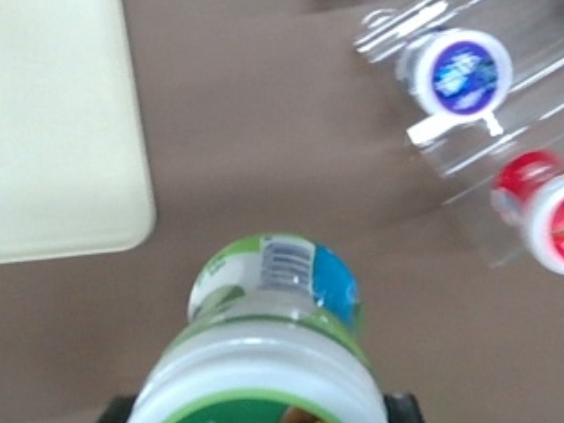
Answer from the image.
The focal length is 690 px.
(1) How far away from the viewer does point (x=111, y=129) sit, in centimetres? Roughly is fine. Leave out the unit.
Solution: 58
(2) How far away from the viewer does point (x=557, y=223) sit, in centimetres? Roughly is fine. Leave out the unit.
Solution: 36
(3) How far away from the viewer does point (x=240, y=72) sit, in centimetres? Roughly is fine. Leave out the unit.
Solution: 57
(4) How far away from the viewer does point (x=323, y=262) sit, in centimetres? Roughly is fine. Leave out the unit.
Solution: 19
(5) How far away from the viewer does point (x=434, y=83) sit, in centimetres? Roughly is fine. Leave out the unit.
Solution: 40
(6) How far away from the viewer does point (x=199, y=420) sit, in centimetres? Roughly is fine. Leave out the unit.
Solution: 13
